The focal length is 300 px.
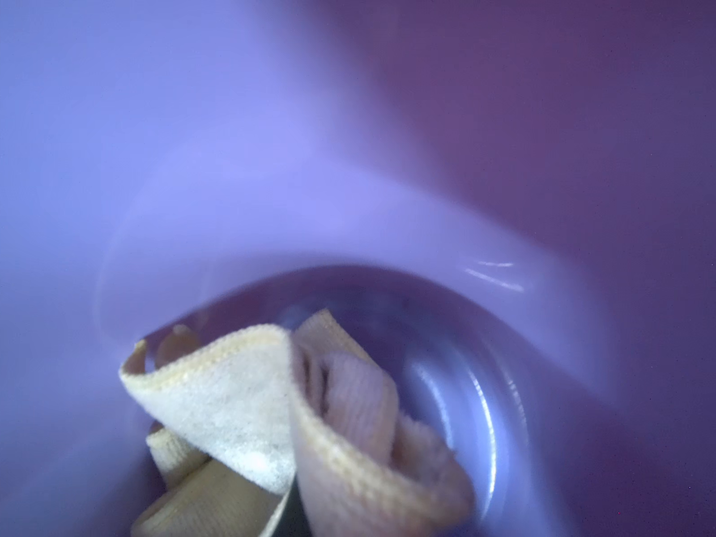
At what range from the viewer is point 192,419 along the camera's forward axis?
0.088m

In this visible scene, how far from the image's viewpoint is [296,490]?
69 mm

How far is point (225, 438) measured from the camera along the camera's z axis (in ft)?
0.300

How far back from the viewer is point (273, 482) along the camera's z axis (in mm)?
93
